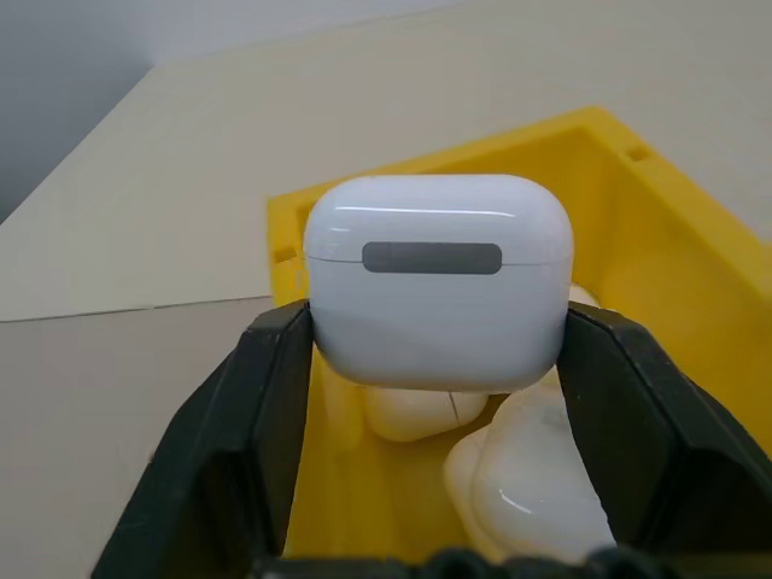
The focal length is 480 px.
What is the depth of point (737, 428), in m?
0.061
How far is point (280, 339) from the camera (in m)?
0.081
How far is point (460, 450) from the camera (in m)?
0.131
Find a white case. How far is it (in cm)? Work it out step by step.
Pixel: (436, 279)
Edges: (309, 284), (571, 284)
Apparent span = 571 - 309 = 262 px
Physical span ≈ 4.9 cm
Depth = focal length · physical span / apparent span = 480 · 4.9 / 262 = 9.0 cm
